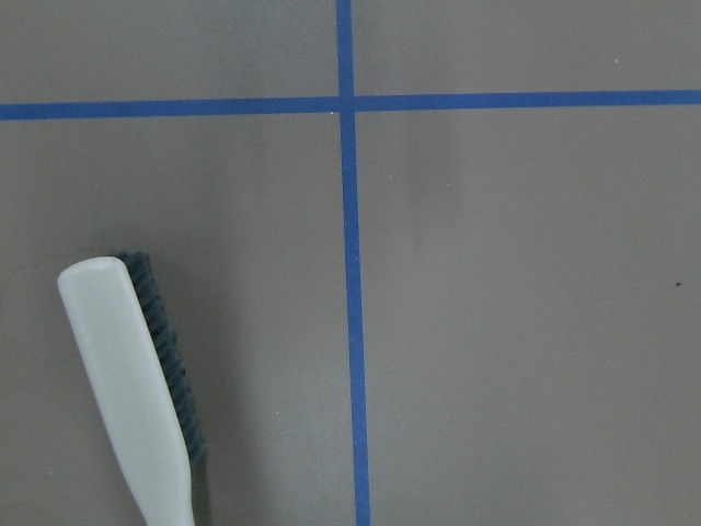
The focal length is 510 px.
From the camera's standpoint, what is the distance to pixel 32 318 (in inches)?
12.91

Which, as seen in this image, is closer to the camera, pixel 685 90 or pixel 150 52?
pixel 150 52

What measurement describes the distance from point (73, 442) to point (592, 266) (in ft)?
1.210

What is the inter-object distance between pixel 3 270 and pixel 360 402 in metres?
0.248

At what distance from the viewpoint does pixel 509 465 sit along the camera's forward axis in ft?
1.161

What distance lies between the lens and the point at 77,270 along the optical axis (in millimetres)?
275

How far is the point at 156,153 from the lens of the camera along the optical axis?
328 millimetres

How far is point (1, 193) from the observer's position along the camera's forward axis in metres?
0.323

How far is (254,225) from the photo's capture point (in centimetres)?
33.5

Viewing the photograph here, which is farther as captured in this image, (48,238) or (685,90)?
(685,90)

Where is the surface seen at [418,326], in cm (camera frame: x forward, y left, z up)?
(34.5, -4.6, -4.4)

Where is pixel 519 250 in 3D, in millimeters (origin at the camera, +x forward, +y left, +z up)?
(348, -115, 8)

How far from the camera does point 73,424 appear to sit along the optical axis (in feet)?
1.092

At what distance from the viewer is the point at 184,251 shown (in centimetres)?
33.3

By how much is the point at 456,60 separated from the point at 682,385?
0.279 metres

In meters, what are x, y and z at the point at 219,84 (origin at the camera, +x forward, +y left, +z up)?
(0.329, 0.086, 0.114)

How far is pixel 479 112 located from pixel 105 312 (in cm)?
26.3

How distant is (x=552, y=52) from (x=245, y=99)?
0.208m

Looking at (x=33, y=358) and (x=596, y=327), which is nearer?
(x=33, y=358)

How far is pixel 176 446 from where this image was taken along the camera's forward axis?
0.287 meters

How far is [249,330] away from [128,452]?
9.9 centimetres
